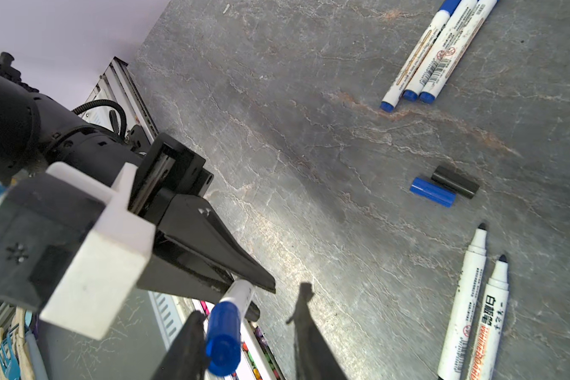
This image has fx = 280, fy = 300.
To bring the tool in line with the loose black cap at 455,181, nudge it right.
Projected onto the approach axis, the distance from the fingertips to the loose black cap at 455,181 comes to 5.9 inches.
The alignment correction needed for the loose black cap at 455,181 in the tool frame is 7.2 inches right and 1.4 inches down.
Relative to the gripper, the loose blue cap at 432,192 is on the right.
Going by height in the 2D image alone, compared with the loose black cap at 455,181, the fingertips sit lower.
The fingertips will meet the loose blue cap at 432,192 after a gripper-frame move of 6.6 inches right, 1.9 inches down and 6.0 inches forward.
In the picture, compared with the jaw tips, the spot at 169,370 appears lower.
